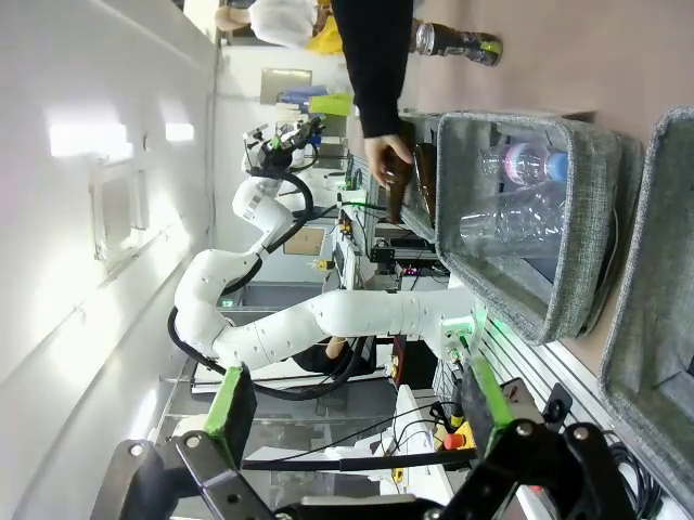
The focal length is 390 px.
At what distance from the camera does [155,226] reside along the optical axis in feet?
11.85

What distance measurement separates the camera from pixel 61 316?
2007 mm

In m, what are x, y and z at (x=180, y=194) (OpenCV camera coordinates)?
(-1.971, -0.864, 4.305)

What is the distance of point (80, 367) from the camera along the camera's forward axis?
221.0cm

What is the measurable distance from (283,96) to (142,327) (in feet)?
11.45

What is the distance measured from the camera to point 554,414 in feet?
1.95

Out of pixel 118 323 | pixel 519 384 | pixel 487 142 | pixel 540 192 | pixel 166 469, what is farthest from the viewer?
pixel 118 323

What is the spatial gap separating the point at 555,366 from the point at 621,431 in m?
0.19

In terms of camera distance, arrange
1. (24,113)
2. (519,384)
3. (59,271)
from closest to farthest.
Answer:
(519,384)
(24,113)
(59,271)

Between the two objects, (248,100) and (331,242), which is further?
(248,100)

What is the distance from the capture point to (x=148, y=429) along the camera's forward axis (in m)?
3.21

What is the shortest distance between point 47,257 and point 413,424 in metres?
2.22

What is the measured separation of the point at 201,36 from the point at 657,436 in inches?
223.76

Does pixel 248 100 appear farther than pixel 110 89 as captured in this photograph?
Yes

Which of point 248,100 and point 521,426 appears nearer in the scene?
point 521,426

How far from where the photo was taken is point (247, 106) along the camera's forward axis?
5.28m

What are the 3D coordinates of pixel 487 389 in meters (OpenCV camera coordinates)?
(0.044, 0.038, 0.112)

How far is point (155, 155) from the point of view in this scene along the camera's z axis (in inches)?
137.09

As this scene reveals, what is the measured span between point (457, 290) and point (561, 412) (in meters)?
0.42

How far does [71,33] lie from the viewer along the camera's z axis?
172.3 cm

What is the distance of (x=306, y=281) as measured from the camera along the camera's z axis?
19.732 ft

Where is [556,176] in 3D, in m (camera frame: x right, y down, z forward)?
(0.224, -0.097, 0.368)

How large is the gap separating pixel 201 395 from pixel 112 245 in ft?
5.88
